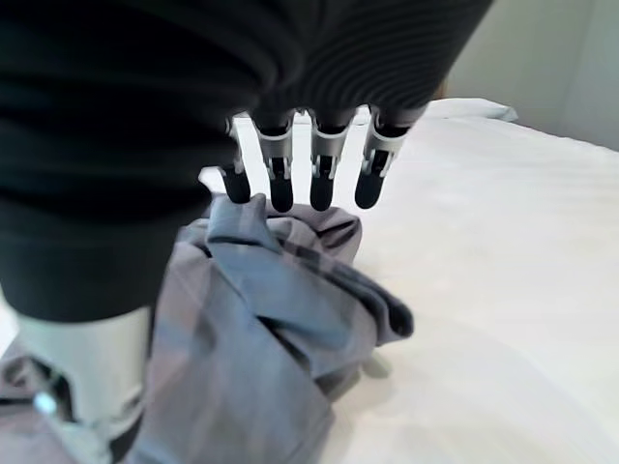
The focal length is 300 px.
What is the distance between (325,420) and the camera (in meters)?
0.112

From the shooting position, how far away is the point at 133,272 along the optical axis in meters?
0.064

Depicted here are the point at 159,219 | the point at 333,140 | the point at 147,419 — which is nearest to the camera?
the point at 159,219

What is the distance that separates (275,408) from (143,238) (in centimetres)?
8.1

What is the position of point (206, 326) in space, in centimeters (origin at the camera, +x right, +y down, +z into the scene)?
(-3.7, 3.3, 12.8)

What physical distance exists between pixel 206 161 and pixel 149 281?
30 millimetres

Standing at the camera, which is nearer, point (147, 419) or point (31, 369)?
point (31, 369)

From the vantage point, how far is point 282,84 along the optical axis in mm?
73

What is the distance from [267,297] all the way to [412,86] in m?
0.088

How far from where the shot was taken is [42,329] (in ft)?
0.209

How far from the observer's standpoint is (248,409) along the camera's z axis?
0.110m

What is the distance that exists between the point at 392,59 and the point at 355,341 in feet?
0.307

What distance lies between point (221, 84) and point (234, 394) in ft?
0.334

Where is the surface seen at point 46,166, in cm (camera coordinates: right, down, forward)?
(-4.0, -1.3, 5.0)

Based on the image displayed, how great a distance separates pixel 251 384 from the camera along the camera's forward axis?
11.4 centimetres

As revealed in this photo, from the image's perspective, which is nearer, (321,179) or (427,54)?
(427,54)

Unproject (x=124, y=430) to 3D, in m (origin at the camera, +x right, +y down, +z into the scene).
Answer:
(-0.047, 0.050, 0.084)

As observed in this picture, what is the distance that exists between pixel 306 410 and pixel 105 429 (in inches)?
2.48

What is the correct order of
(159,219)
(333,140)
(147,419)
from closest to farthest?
1. (159,219)
2. (147,419)
3. (333,140)

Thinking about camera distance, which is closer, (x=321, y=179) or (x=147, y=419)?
(x=147, y=419)

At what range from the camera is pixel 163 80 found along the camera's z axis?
0.170 ft

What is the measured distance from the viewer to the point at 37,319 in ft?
0.205

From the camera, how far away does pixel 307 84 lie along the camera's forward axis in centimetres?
8.1
